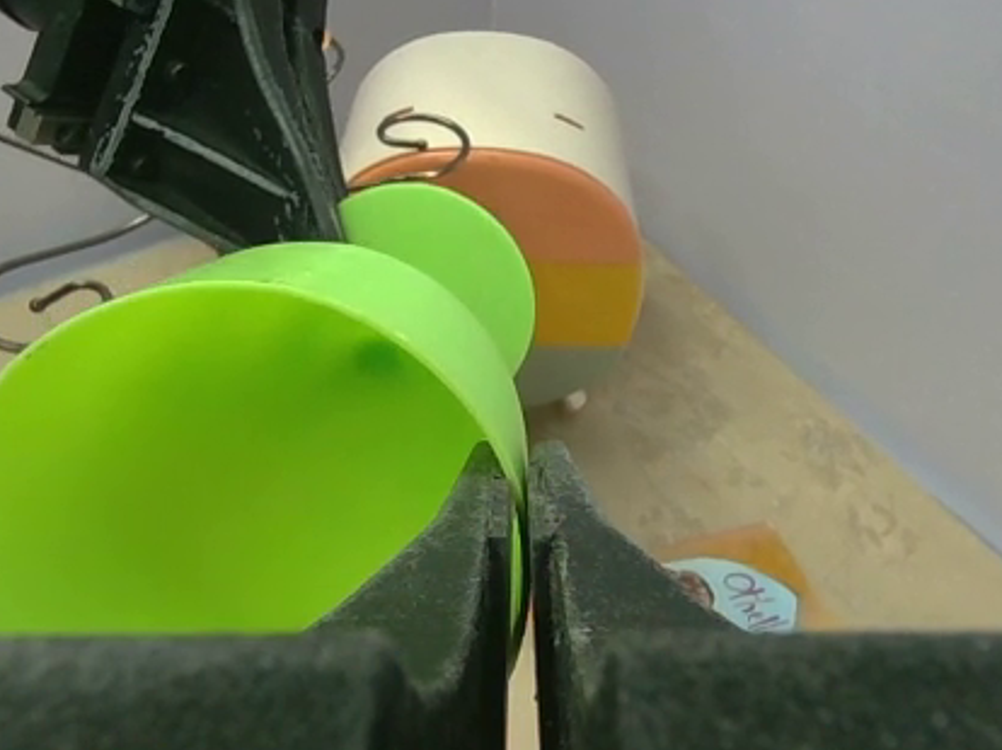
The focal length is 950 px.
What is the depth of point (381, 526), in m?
0.18
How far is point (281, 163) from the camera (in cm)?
27.4
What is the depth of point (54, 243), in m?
0.89
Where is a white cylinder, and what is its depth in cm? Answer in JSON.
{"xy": [545, 170], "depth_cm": 59.2}
